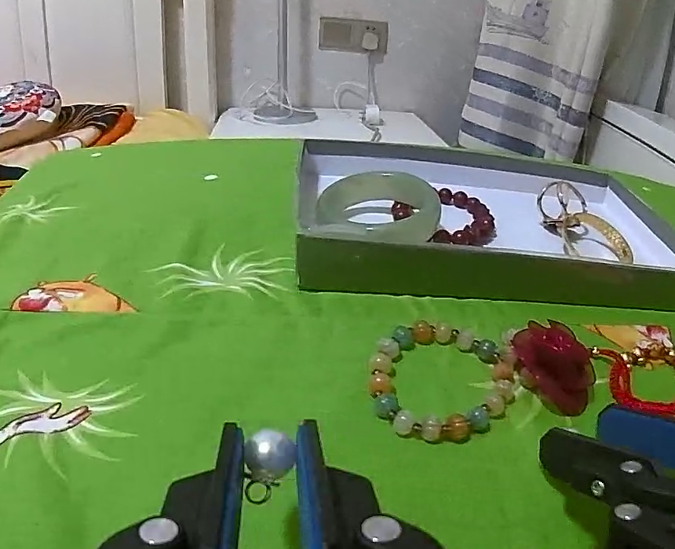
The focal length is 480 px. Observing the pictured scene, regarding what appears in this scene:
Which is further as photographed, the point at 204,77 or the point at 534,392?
the point at 204,77

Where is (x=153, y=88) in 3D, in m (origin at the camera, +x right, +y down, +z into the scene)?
(-0.452, -0.486, 1.112)

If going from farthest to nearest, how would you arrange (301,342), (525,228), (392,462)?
(525,228) > (301,342) > (392,462)

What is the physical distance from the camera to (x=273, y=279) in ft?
0.856

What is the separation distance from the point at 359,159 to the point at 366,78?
920 mm

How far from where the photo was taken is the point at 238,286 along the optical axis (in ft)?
0.831

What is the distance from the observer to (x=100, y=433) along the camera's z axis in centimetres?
16.3

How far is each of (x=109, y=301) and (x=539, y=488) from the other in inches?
8.67

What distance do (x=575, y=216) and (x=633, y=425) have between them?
0.204 m

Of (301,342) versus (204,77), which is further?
(204,77)

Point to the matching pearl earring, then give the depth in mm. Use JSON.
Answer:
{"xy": [270, 452], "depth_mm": 118}

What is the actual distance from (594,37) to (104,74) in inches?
43.49

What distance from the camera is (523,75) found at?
0.901 metres

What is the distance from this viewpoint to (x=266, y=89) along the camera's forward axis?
1189mm

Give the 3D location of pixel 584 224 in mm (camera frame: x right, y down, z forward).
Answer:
(206, -45, 365)

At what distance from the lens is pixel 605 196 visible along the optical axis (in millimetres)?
409

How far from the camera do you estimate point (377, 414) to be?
0.610 feet

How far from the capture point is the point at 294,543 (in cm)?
13.7
